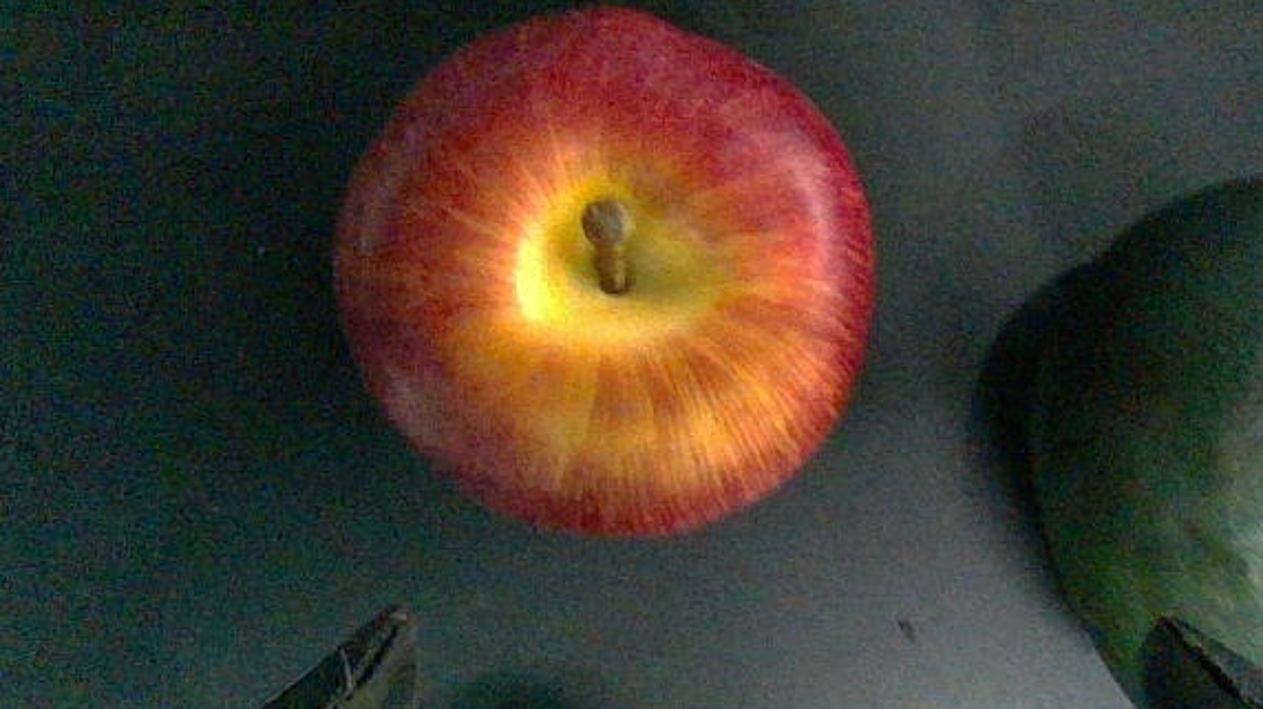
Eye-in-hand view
Q: Give me the direct distance from the apple near (601, 270) to the green fruit near (1226, 425). Measure in centimetres. Just the number.
A: 9.5
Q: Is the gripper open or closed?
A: The gripper is open.
Q: teleop here, will the apple near (601, 270) fit between the pads at 9.9 centimeters open?
A: Yes.
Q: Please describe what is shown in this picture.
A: The picture shows a red and yellow apple viewed from above on a dark grey surface, with a rounded dark green object partly visible at the right and the dark tips of a gripper at the bottom edge.
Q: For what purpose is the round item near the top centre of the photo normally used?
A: Eating as food.
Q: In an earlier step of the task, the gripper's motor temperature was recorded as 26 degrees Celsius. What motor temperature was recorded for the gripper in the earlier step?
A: The recorded motor temperature was 26 degrees Celsius.
